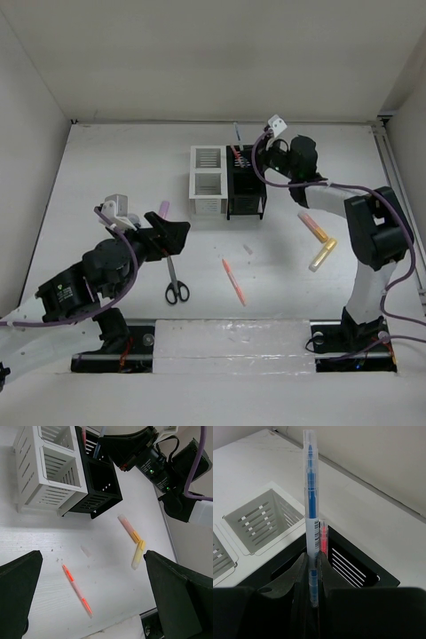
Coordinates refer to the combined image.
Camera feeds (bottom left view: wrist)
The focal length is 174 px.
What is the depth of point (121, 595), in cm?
50.3
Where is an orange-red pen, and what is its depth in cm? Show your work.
Position in the image: (77, 589)
Edge pixels: (62, 564), (92, 616)
Span in pixels = sqrt((92 - 62)^2 + (616 - 564)^2) = 60 px
True span: about 14.6 cm
Distance = focal length * true span / span in pixels = 174 * 14.6 / 60 = 42.3 cm
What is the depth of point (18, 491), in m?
0.409
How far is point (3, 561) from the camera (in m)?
0.343
